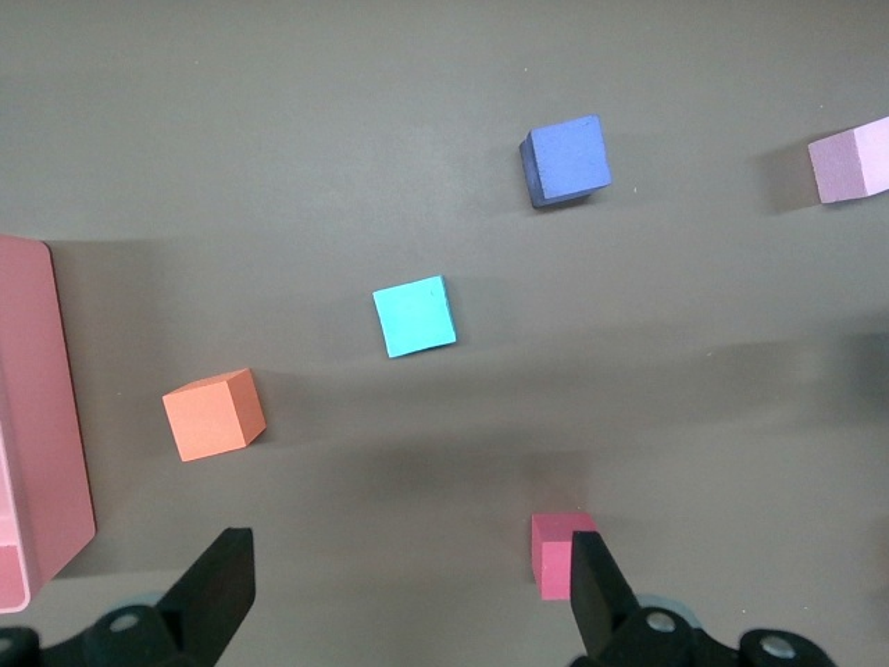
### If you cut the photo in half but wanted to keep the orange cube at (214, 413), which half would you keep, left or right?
left

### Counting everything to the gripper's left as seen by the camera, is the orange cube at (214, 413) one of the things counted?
yes

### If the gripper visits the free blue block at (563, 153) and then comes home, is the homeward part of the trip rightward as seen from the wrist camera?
no

